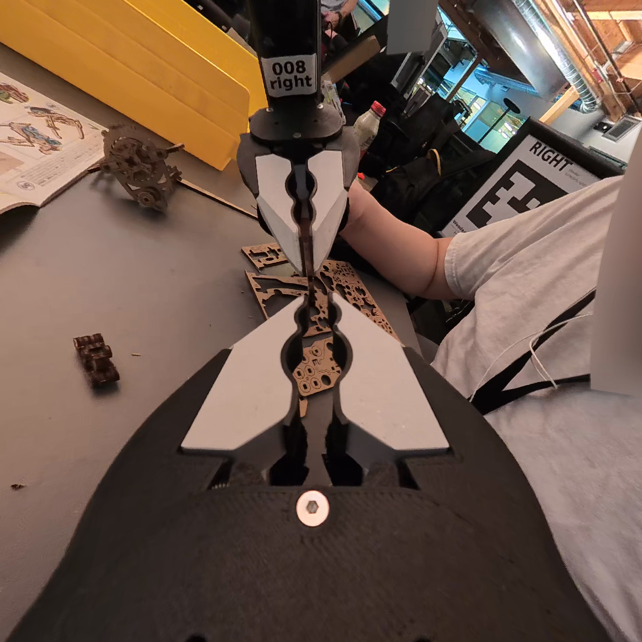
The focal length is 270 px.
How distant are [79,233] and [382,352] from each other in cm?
23.6

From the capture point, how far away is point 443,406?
0.243 feet

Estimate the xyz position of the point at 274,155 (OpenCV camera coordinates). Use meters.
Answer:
(-0.034, -0.121, 0.197)

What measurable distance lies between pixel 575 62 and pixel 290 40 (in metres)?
6.901

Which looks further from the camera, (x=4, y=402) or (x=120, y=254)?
(x=120, y=254)

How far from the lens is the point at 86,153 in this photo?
0.246 metres

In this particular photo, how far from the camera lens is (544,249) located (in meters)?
0.310

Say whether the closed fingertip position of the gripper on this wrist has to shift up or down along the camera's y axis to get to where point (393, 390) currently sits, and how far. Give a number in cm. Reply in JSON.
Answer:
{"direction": "down", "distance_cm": 3.5}

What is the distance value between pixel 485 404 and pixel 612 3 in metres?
6.424

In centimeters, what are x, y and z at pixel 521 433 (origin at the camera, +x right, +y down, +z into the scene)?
(18.3, 10.3, 24.6)

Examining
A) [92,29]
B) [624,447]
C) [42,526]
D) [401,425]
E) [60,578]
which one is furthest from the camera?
[92,29]

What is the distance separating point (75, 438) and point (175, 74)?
13.88 inches

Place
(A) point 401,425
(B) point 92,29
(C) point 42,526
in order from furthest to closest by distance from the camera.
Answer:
(B) point 92,29
(C) point 42,526
(A) point 401,425

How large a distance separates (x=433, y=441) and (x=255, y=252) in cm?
26.8

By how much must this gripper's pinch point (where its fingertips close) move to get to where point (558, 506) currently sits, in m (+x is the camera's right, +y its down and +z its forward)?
(0.183, 0.157, 0.054)

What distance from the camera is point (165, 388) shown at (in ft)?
0.548

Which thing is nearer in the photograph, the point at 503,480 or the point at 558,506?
the point at 503,480

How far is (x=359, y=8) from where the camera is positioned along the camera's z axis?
2962 millimetres

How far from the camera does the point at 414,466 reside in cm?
6.0

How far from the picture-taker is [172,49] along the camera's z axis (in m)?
0.268

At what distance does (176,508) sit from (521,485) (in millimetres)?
70

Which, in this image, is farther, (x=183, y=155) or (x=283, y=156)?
(x=183, y=155)

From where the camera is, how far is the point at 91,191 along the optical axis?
227 mm

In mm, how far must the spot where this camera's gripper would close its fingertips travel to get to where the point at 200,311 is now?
114

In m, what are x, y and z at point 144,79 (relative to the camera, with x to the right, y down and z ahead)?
(-0.188, -0.259, 0.288)

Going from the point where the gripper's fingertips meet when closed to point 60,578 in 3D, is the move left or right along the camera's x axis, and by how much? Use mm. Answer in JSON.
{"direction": "left", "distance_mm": 43}

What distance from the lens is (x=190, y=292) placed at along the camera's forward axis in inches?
8.70
